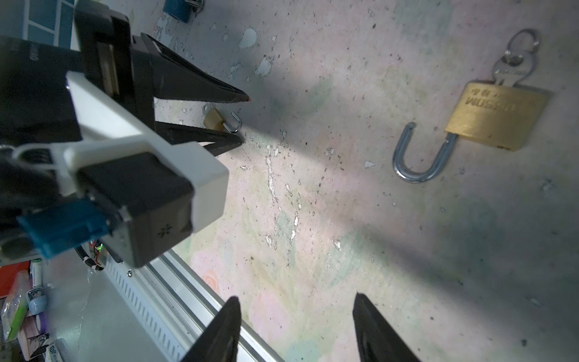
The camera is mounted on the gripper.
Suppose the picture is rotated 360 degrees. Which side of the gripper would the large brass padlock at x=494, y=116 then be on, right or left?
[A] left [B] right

B

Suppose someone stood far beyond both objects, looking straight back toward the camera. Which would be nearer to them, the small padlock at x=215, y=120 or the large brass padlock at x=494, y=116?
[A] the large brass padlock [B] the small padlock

B

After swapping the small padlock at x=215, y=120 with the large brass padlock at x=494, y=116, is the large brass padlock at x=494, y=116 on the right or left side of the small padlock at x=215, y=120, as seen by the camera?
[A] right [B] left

B

